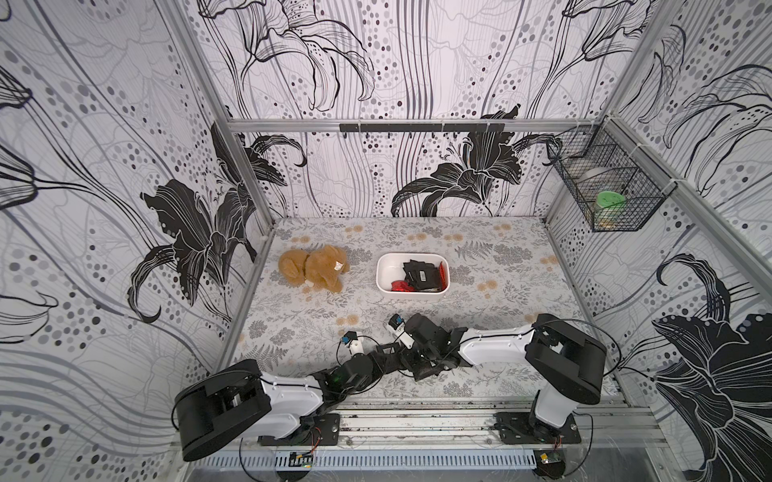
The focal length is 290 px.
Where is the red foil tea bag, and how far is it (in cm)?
(396, 285), 100.2 cm
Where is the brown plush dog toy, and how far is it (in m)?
(325, 268), 0.943 m
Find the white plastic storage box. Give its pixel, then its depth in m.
(389, 266), 1.067 m
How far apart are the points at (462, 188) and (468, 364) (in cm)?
72.3
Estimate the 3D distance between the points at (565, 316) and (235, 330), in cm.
108.5
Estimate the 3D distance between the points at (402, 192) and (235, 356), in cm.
80.5
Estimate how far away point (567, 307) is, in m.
0.98
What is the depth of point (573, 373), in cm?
45.5
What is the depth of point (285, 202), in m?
1.20
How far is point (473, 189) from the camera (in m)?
1.17
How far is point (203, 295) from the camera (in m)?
0.86
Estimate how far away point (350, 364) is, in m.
0.68
